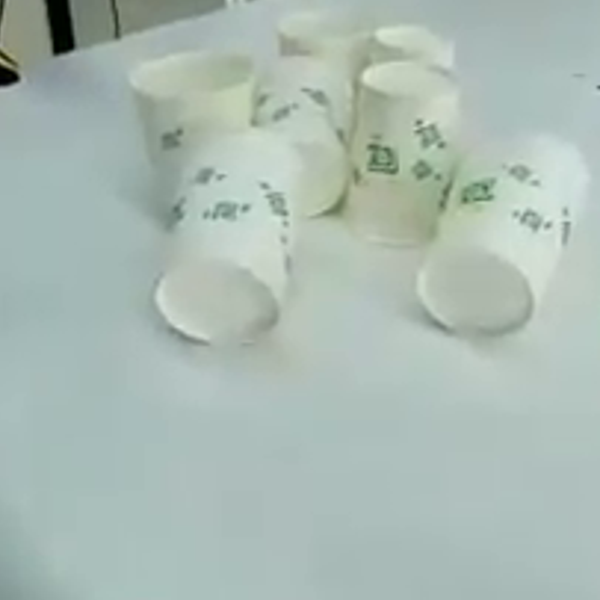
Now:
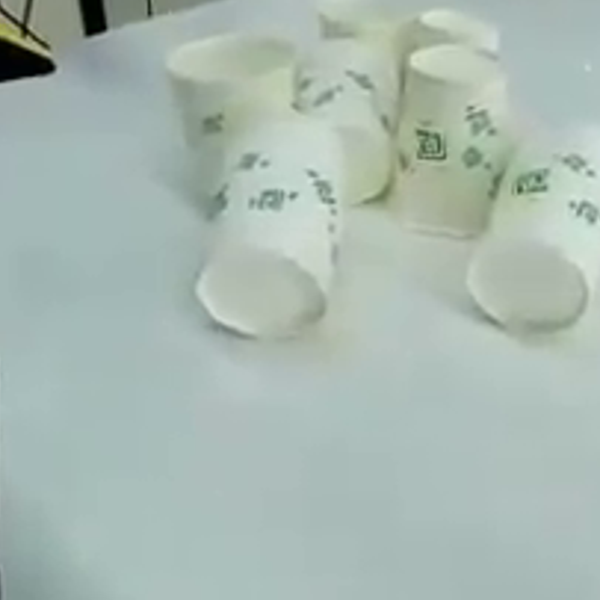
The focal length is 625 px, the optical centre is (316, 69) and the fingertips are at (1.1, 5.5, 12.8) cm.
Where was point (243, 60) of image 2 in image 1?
[206, 77]
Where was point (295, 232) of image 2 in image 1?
[249, 242]
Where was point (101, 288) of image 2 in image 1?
[66, 298]
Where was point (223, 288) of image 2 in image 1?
[180, 296]
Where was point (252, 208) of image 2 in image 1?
[207, 219]
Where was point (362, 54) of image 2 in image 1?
[318, 71]
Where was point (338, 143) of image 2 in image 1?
[295, 157]
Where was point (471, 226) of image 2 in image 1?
[421, 235]
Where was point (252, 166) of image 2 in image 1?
[209, 180]
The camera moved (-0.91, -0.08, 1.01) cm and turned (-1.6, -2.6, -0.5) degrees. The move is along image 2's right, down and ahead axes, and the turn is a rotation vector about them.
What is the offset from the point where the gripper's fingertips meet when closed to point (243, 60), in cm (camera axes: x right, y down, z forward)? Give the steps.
Match in image 1: (206, 77)
Lens distortion: too large to triangulate
Estimated depth ~ 35.9 cm
Right of the camera = (x - centre x) * depth / focal length = (243 - 316) * 35.9 / 625 = -4.2 cm
Down from the camera = (y - centre y) * depth / focal length = (60 - 69) * 35.9 / 625 = -0.5 cm
From the fingertips = (right, down, depth) - fingertips = (-4.2, -0.5, 35.9) - (1.1, 5.5, 12.8) = (-5.3, -6.0, 23.1) cm
Would the fingertips close on that exact spot? no
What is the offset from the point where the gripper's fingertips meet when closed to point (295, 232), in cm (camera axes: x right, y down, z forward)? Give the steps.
Match in image 1: (249, 242)
Lens distortion: too large to triangulate
Estimated depth ~ 23.5 cm
Right of the camera ~ -0.8 cm
Down from the camera ~ 6.3 cm
From the fingertips = (right, down, depth) - fingertips = (-0.8, 6.3, 23.5) - (1.1, 5.5, 12.8) = (-1.9, 0.8, 10.7) cm
Would the fingertips close on that exact spot? no
